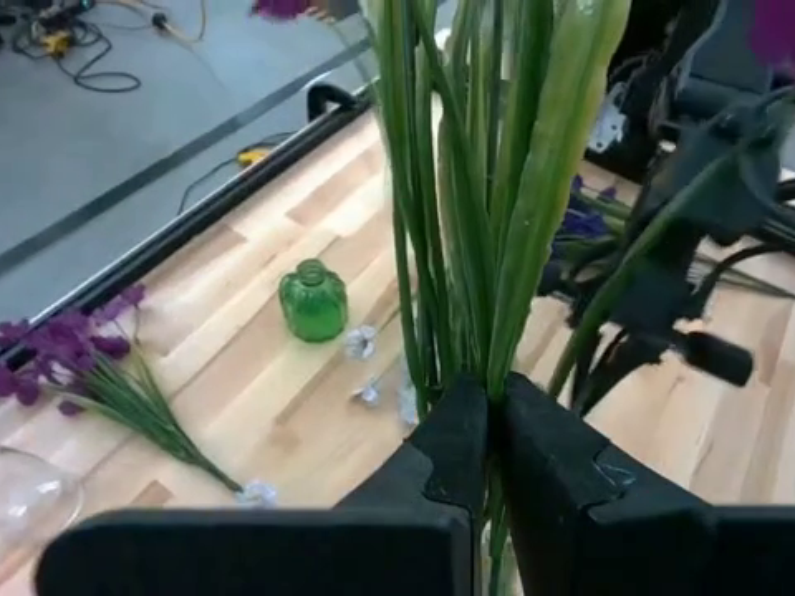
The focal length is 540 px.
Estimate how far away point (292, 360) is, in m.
0.540
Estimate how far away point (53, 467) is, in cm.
45.5
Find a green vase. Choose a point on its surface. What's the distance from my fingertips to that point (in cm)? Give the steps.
Where the fingertips would meet: at (491, 396), depth ≈ 11.0 cm
Green vase: at (313, 298), depth ≈ 51.7 cm
Ahead = object depth - fingertip depth = 51.7 - 11.0 = 40.7 cm
Right of the fingertips ≈ -13.3 cm
Down from the fingertips ≈ -2.3 cm
Total distance = √(ahead² + right² + down²) = √(40.7² + (-13.3)² + (-2.3)²) = 42.9 cm
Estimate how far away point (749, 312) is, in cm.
63.4
